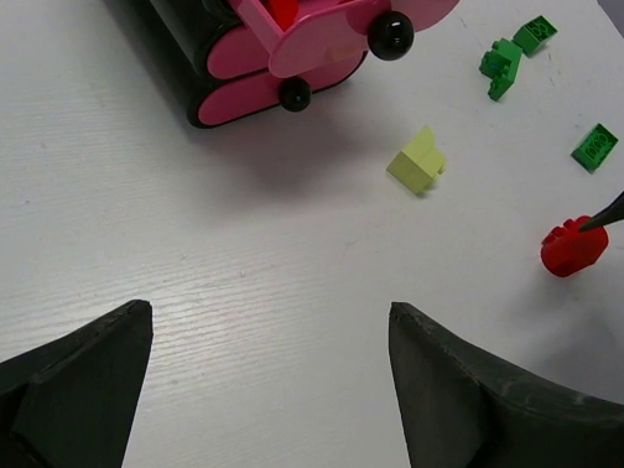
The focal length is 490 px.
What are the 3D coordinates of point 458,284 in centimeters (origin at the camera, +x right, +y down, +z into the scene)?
(13.4, 4.6, 45.1)

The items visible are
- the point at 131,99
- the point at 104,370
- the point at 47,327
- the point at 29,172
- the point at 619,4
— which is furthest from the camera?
the point at 619,4

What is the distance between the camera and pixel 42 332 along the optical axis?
0.323 metres

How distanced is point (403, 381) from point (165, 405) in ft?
0.817

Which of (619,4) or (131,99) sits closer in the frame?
(131,99)

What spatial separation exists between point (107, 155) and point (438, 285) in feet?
1.013

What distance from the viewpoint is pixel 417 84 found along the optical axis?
550 mm

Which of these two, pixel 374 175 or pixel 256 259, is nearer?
pixel 256 259

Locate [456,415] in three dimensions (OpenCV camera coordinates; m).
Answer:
(0.026, 0.033, 0.088)

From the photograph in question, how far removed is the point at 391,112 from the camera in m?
0.519

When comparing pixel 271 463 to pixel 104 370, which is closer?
pixel 104 370

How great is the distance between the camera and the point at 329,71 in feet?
1.531

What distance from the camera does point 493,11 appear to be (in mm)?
658

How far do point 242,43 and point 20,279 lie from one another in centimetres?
23.3

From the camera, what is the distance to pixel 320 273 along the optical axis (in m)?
0.411

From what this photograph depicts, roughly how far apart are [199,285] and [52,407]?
29.2cm

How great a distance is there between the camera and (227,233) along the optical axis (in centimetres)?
40.0

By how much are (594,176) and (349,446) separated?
0.433 meters

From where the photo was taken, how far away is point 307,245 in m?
0.419

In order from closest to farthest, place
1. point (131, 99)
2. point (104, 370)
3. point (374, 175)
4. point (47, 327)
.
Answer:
point (104, 370) < point (47, 327) < point (131, 99) < point (374, 175)

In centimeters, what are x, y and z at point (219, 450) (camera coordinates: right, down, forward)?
(-6.4, 15.0, 32.7)

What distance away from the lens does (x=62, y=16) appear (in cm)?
44.2

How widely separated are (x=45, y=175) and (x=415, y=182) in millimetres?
323
